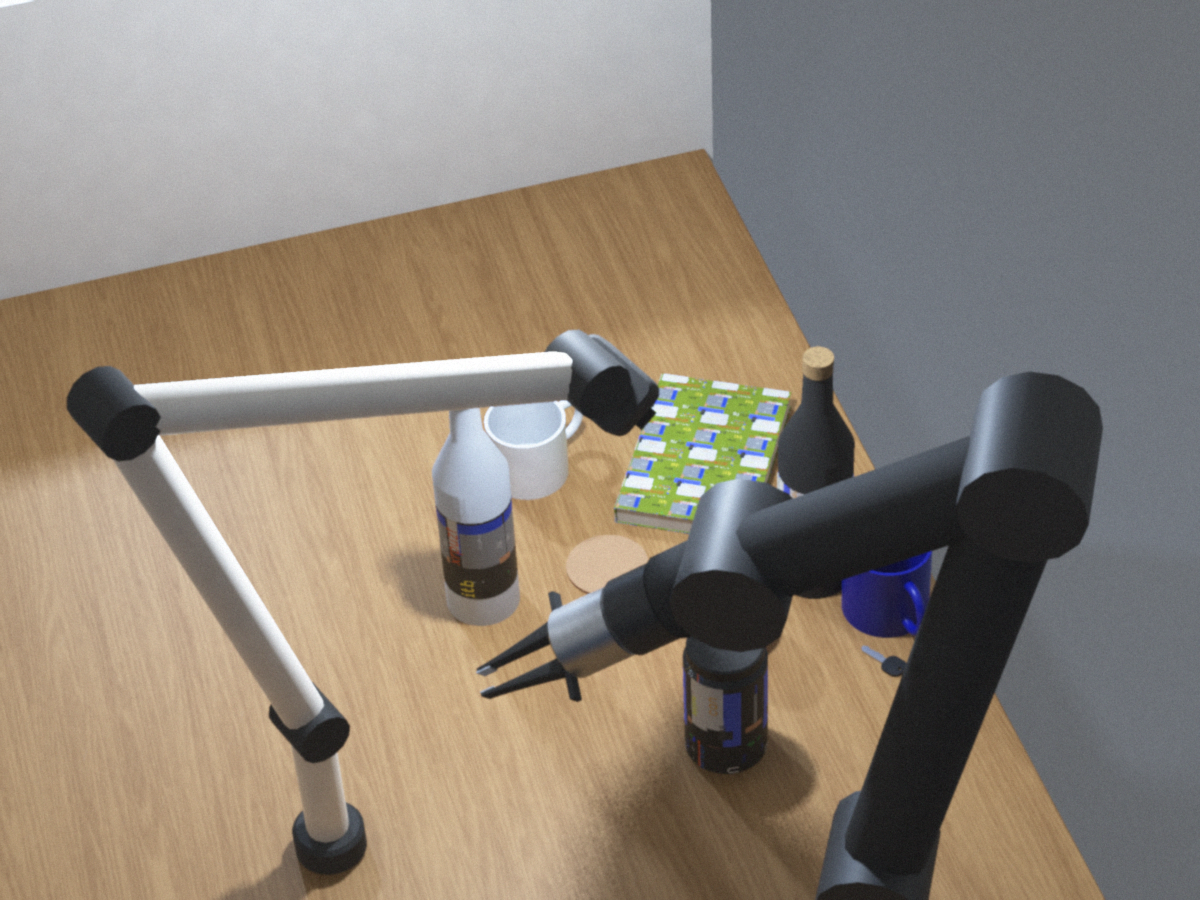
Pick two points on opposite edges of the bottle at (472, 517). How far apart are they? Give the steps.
Actual size ≈ 7.4 cm
Edge pixels: (437, 521), (512, 513)
Apparent size = sqrt((512 - 437)^2 + (521 - 513)^2) = 75 px
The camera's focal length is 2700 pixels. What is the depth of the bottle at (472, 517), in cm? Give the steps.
Distance from the camera = focal length * actual size / apparent size = 2700 * 7.4 / 75 = 266.4 cm
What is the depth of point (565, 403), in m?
2.906
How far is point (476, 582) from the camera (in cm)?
272.6
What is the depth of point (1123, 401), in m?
3.920
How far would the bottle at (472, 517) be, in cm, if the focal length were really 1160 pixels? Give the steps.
Distance from the camera = focal length * actual size / apparent size = 1160 * 7.4 / 75 = 114.5 cm
